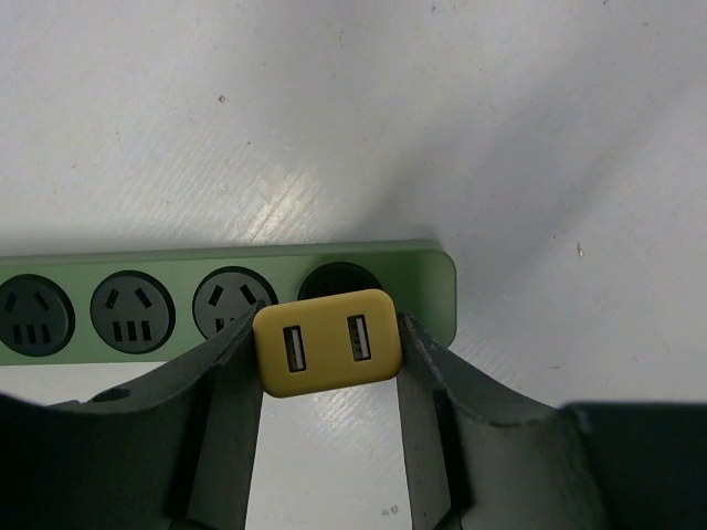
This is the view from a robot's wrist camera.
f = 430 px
A list sorted from nearest to farthest from the camera puts the yellow plug before the green power strip. Is that order correct or wrong? Answer: correct
With +z pointing forward from the camera, does the green power strip have the lesser z coordinate compared with the yellow plug? Answer: no
